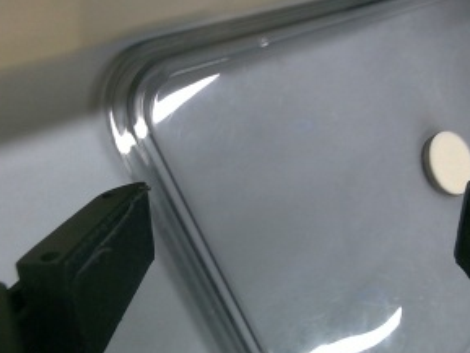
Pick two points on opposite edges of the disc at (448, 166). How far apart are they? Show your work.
Real size ≈ 3.5 cm
Edges: (438, 132), (458, 194)
Apparent size = √((458 − 438)² + (194 − 132)²) = 65 px
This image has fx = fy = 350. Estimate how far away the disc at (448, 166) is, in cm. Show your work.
Depth = focal length × real size / apparent size = 350 × 3.5 / 65 = 18.8 cm
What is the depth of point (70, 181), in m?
0.114
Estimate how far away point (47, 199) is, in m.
0.110
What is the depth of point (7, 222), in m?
0.104
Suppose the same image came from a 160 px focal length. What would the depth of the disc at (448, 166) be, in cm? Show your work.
Depth = focal length × real size / apparent size = 160 × 3.5 / 65 = 8.6 cm
